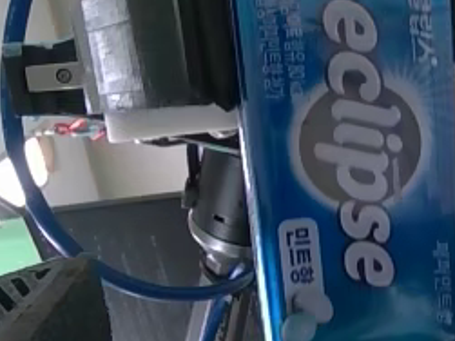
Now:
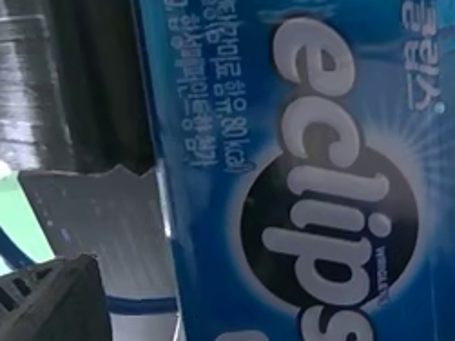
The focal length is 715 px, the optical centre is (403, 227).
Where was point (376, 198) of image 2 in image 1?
[391, 123]
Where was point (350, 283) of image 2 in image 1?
[374, 185]
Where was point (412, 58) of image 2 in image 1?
[414, 27]
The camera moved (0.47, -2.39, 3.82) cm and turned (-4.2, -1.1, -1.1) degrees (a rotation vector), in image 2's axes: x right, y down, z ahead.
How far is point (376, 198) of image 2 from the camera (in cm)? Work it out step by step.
Same point in image 1: (391, 123)
Lens distortion: small
With the camera's turn undone = (391, 123) rotated by (4.2, 1.1, 1.1) degrees = (407, 69)
Parallax in y = 69 − 198 = -129 px
Pixels from centre = 69 − 227 = -158 px
Depth = (focal length × move down − pixels from centre × move ahead) / parallax = (715 × (-2.39) − (-158) × 3.82) / (-129) = (-1708.85 − (-603.56)) / (-129) = -1105.29 / (-129) = 8.6 cm
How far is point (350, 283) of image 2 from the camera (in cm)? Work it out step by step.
Same point in image 1: (374, 185)
Lens distortion: small
With the camera's turn undone = (374, 185) rotated by (4.2, 1.1, 1.1) degrees = (389, 132)
Parallax in y = 132 − 283 = -151 px
Pixels from centre = 132 − 227 = -95 px
Depth = (focal length × move down − pixels from centre × move ahead) / parallax = (715 × (-2.39) − (-95) × 3.82) / (-151) = (-1708.85 − (-362.9)) / (-151) = -1345.95 / (-151) = 8.9 cm
